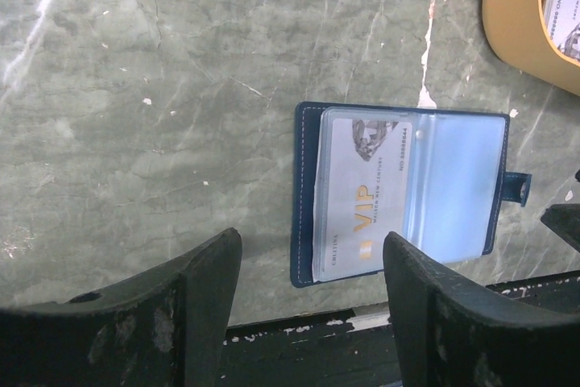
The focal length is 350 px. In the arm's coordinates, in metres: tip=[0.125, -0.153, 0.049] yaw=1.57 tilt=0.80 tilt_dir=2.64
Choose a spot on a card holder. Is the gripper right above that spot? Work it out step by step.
Card holder: pixel (457, 185)
Where the gripper would land: (276, 211)
Error right in the picture ≈ 0.118 m
Error up in the picture ≈ 0.009 m
Picture right, in the arm's axes = (cos(yaw), sin(yaw)) = (cos(1.57), sin(1.57)) = (0.001, 1.000)
Picture up, in the arm's axes = (-sin(yaw), cos(yaw)) = (-1.000, 0.001)
Move = error right × picture right + error up × picture up = 0.118 × (0.001, 1.000) + 0.009 × (-1.000, 0.001) = (-0.009, 0.118) m
Goal = tip + move = (0.125, -0.153) + (-0.009, 0.118) = (0.116, -0.035) m
Length of the move = √((-0.009)² + 0.118²) = 0.118 m
Lined up (within 0.02 m)? 0.118 ≥ 0.02, so no
